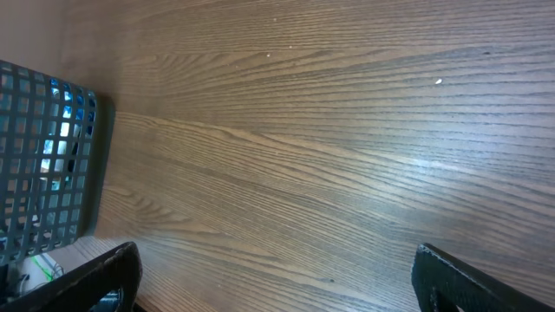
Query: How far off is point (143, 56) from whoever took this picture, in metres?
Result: Roughly 0.591m.
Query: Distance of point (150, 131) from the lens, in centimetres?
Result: 55.9cm, roughly.
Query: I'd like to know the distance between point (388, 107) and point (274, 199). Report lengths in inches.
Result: Just about 7.5in.
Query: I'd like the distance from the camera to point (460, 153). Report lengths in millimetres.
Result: Looks like 280mm.
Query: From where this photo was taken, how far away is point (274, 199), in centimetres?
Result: The camera is 39.4cm from point (274, 199).
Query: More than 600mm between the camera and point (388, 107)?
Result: No
